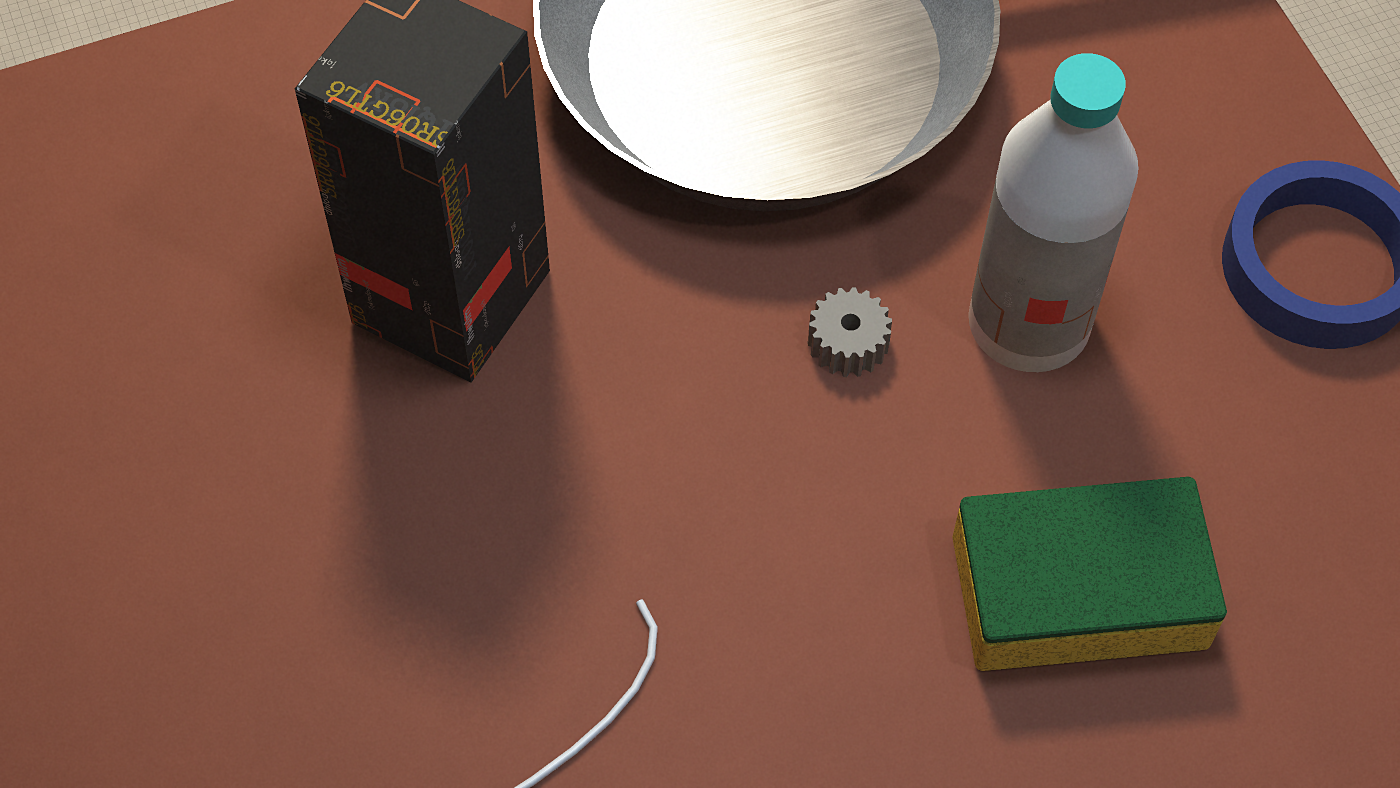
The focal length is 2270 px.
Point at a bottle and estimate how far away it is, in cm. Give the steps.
Pixel: (1055, 221)
Edge pixels: (992, 196), (1121, 228)
Apparent size = √((1121 − 992)² + (228 − 196)²) = 133 px
Real size ≈ 5.9 cm
Depth = focal length × real size / apparent size = 2270 × 5.9 / 133 = 100.7 cm
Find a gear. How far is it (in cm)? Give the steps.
Pixel: (849, 332)
Edge pixels: (845, 376), (854, 287)
Apparent size = √((854 − 845)² + (376 − 287)²) = 89 px
Real size ≈ 4.5 cm
Depth = focal length × real size / apparent size = 2270 × 4.5 / 89 = 114.8 cm
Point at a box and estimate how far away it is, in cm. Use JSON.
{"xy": [429, 175], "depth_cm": 95.9}
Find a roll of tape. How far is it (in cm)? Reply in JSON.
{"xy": [1291, 307], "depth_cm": 110.4}
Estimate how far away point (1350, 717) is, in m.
1.025
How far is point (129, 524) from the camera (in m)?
1.069
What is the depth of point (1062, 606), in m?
1.009
